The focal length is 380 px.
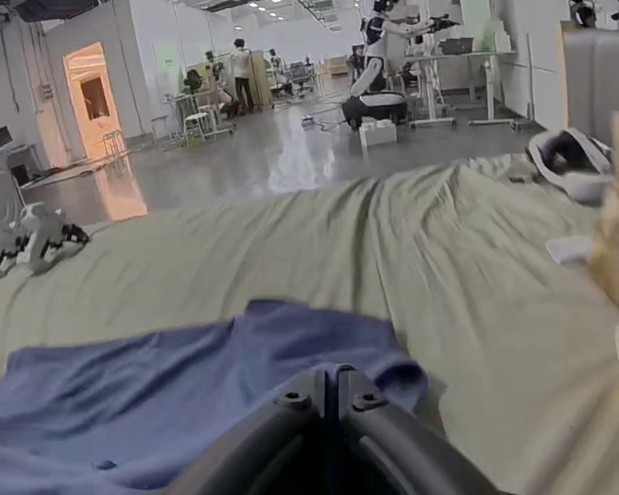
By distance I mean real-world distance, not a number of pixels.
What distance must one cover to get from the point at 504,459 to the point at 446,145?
2.98 meters

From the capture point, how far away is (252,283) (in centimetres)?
62.7

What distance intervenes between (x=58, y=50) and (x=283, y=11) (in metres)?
4.58

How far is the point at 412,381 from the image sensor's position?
35.7 cm

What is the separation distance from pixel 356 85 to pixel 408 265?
12.525 feet

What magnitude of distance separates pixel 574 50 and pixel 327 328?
3.011 ft

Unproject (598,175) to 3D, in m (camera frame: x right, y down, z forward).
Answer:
(0.561, -0.132, 0.597)

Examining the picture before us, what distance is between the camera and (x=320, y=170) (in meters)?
2.95

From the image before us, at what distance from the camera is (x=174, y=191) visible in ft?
10.90

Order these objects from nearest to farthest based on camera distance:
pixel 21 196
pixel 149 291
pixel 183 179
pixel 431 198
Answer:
1. pixel 149 291
2. pixel 431 198
3. pixel 21 196
4. pixel 183 179

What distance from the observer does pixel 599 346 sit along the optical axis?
33.9 centimetres

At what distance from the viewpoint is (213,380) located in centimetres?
43.0

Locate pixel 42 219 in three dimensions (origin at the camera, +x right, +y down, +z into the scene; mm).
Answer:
(-754, -64, 914)

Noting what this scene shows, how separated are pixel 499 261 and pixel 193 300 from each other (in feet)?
1.60

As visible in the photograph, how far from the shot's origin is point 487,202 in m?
0.71

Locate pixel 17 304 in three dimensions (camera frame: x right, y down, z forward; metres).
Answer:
(-0.664, 0.141, 0.710)

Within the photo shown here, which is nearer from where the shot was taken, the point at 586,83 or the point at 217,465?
the point at 217,465

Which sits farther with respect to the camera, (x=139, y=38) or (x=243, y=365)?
(x=139, y=38)

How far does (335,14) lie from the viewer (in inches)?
244.24

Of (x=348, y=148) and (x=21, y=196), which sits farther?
(x=348, y=148)

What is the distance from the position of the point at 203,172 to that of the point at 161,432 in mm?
3688

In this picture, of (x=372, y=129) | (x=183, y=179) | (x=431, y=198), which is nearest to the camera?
(x=431, y=198)

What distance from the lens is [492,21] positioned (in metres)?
2.95
